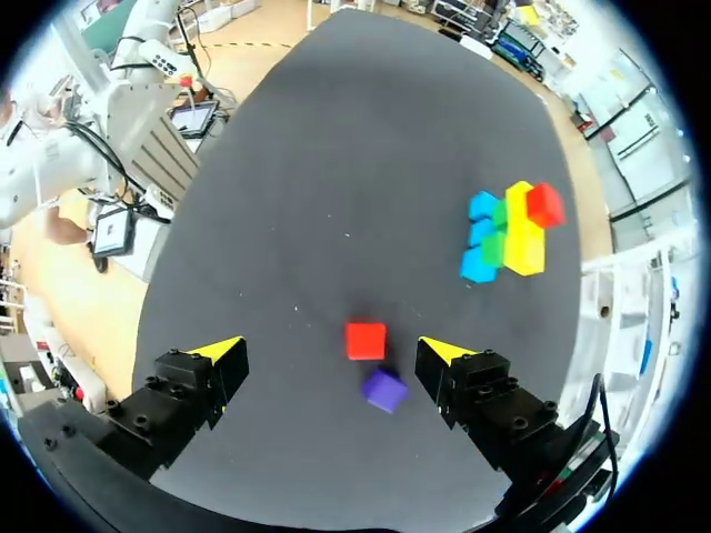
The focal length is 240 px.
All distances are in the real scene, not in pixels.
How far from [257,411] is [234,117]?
1.186ft

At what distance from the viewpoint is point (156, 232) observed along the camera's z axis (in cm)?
61.2

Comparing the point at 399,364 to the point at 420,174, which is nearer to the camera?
the point at 399,364

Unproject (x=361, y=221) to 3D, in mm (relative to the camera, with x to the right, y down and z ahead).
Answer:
(21, -39, 239)

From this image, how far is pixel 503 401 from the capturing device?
5.0cm

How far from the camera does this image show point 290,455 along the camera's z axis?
185 millimetres

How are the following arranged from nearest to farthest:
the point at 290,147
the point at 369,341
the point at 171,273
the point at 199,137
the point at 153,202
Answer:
1. the point at 369,341
2. the point at 171,273
3. the point at 290,147
4. the point at 153,202
5. the point at 199,137

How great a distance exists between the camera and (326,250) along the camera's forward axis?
0.756ft

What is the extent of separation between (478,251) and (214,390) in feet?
0.852

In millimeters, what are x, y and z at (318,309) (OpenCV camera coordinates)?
(-22, 48, 219)

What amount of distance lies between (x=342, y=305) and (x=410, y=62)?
1.458 ft

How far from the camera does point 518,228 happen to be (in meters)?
0.180

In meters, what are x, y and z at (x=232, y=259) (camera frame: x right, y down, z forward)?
(-0.110, 0.000, 0.221)

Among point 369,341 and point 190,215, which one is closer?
point 369,341

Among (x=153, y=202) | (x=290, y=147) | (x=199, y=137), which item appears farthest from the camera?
(x=199, y=137)

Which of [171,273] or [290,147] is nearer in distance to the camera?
[171,273]

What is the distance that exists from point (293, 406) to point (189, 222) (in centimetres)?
22.8

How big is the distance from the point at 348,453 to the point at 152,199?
58.8 cm

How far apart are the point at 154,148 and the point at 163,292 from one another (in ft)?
1.371

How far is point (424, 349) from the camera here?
102 millimetres

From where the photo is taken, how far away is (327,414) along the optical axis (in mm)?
199

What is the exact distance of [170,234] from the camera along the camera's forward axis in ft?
0.718

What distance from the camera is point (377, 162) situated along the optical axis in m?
0.255
